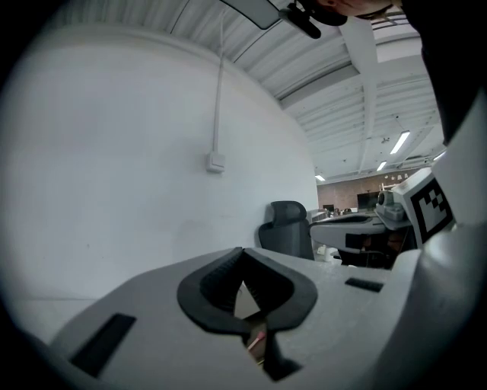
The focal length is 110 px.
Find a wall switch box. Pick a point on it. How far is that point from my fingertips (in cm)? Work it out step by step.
Where the fingertips would meet: pixel (251, 245), depth ≈ 11.0 cm
Wall switch box: pixel (215, 161), depth ≈ 51.8 cm
Forward = object depth - fingertip depth = 51.8 - 11.0 = 40.8 cm
Right of the fingertips ≈ -14.1 cm
Down from the fingertips ≈ -19.9 cm
Total distance = √(forward² + right² + down²) = √(40.8² + (-14.1)² + (-19.9)²) = 47.5 cm
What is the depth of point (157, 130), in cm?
38.8
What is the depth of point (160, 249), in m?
0.351
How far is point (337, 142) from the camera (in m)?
2.433
